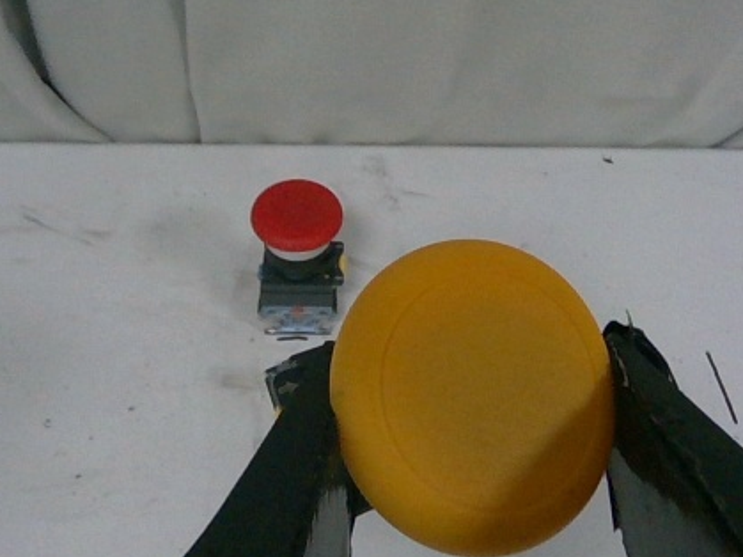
> Would you mind estimating how wide the yellow button near column 476, row 394 is? Use a full sentence.
The yellow button near column 476, row 394 is roughly 3.4 cm across.
> How far is the red button near column 297, row 242 from where the picture was taken? Use a full sentence.
Relative to the camera, the red button near column 297, row 242 sits at a depth of 29.0 cm.
> distance camera the worktop
Use a full sentence.
Relative to the camera, the worktop sits at a depth of 32.7 cm.
